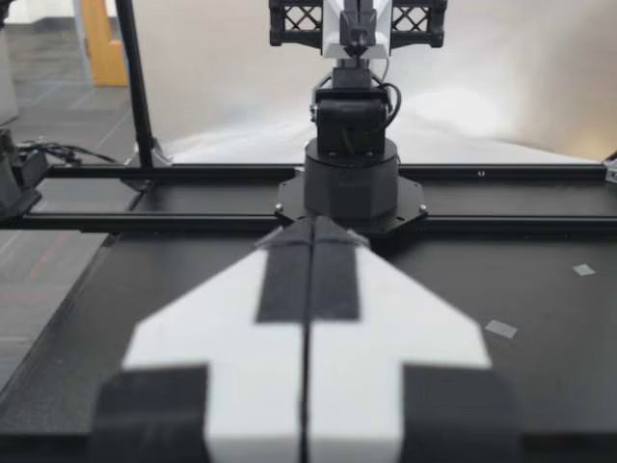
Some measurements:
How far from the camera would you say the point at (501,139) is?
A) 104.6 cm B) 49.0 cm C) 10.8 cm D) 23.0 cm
A
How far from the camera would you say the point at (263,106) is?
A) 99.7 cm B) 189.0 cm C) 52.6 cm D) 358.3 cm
A
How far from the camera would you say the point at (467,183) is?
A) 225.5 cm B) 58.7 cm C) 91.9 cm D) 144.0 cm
C
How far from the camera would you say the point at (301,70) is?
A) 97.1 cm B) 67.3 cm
A
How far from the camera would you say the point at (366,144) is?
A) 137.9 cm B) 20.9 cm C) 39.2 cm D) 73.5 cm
D
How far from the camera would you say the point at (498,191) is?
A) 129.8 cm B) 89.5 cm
B
